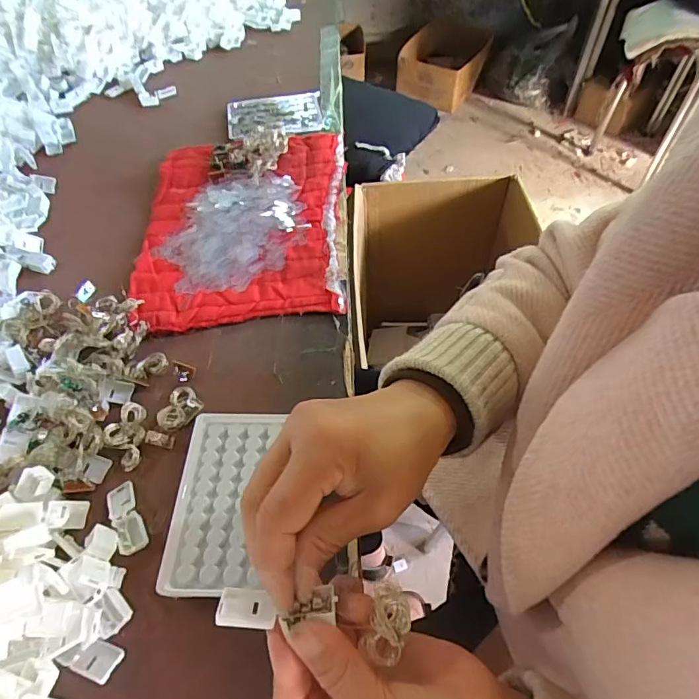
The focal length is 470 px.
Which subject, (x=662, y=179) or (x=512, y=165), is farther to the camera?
(x=512, y=165)

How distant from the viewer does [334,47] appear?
789 millimetres

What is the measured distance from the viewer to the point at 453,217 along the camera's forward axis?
1.001 m

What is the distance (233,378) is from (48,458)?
0.498ft

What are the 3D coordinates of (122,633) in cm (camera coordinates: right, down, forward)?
(-14.8, 18.6, 30.9)

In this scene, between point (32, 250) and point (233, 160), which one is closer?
point (32, 250)

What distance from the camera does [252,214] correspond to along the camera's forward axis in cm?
53.6

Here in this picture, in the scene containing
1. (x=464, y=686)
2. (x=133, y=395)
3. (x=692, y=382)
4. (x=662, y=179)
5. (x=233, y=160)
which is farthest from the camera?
(x=233, y=160)

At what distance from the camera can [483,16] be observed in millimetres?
2290

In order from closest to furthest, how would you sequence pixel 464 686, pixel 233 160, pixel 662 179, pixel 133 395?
pixel 662 179, pixel 464 686, pixel 133 395, pixel 233 160

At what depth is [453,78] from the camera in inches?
76.09

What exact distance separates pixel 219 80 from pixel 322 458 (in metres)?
0.754

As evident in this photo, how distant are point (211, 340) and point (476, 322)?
0.844ft

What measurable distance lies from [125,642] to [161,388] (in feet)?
0.645

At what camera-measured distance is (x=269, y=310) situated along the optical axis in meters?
0.465

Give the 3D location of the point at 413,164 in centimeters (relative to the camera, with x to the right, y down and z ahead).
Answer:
(24.0, -69.4, 177.4)

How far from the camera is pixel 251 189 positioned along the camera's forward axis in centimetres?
55.8

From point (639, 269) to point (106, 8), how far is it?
92.6cm

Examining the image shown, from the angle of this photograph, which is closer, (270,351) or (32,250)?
(270,351)

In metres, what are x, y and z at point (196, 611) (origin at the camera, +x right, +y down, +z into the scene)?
(-0.104, 0.178, 0.320)

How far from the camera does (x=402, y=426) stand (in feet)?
0.770

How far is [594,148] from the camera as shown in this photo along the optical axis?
1780 mm

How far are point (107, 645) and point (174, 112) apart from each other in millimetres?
672
